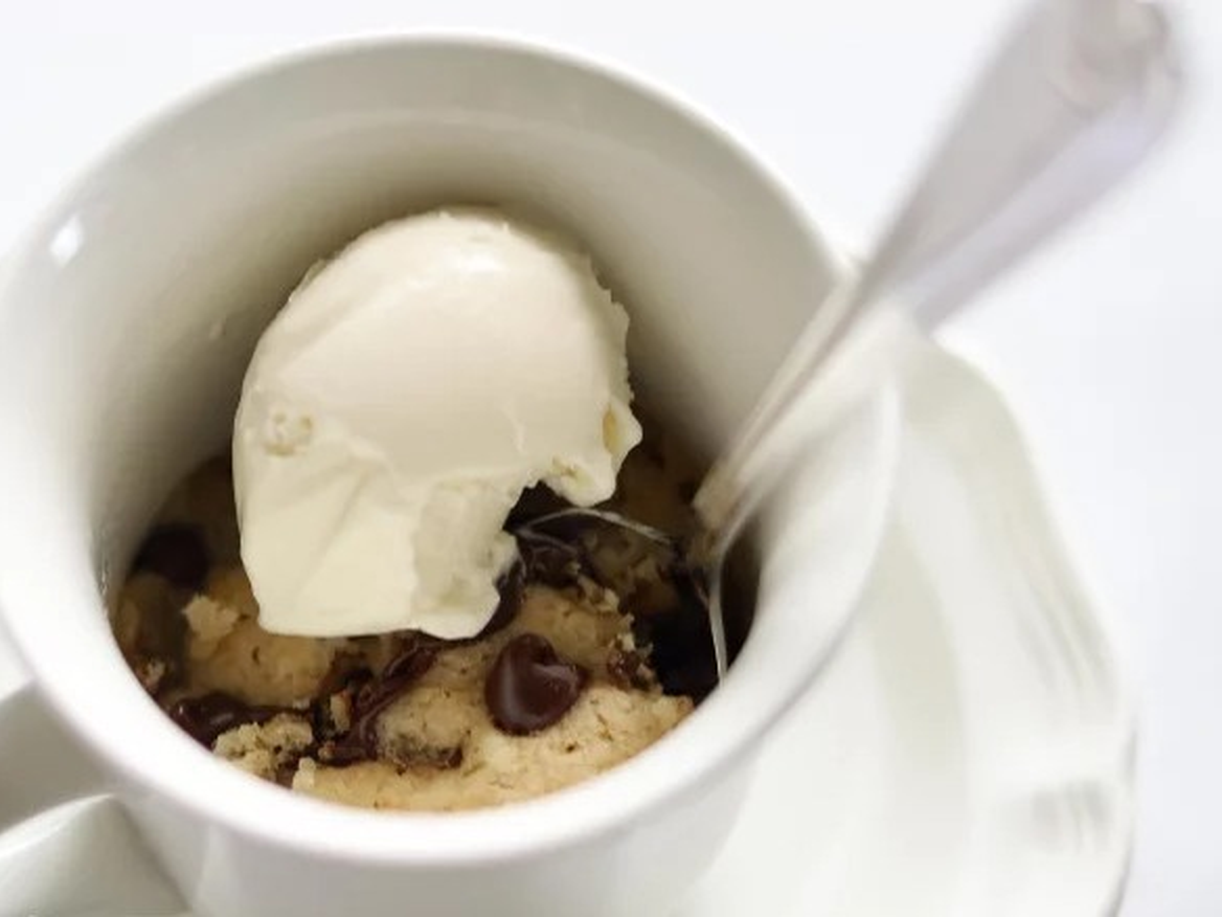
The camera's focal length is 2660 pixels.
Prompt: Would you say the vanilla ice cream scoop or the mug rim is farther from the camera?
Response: the vanilla ice cream scoop

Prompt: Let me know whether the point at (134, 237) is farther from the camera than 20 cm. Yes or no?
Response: yes

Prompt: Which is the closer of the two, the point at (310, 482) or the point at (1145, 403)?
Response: the point at (310, 482)

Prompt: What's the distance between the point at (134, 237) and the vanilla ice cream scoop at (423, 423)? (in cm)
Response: approximately 3.4 cm

